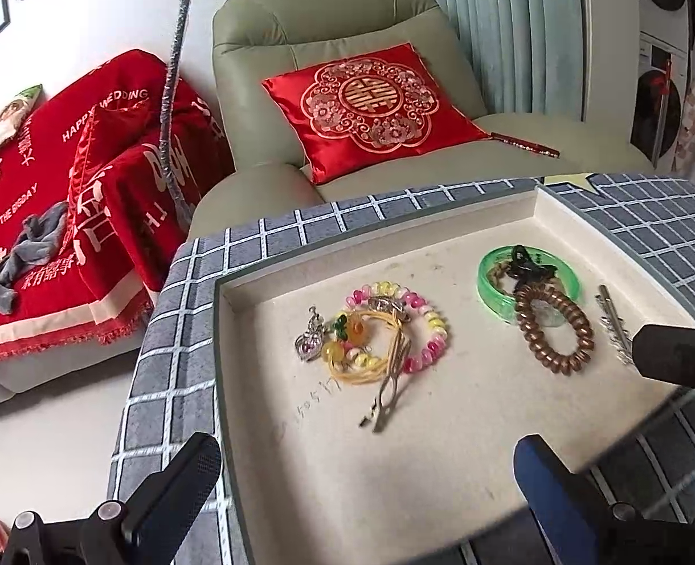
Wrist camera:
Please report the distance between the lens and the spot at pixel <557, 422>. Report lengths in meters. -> 0.152 m
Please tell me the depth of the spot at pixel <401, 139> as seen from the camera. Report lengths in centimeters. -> 71.1 cm
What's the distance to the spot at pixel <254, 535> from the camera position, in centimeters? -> 11.8 cm
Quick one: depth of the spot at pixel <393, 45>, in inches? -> 34.0 in
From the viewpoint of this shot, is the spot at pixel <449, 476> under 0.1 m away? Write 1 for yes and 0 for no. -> 0
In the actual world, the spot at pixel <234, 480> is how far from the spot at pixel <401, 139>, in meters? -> 0.721 m
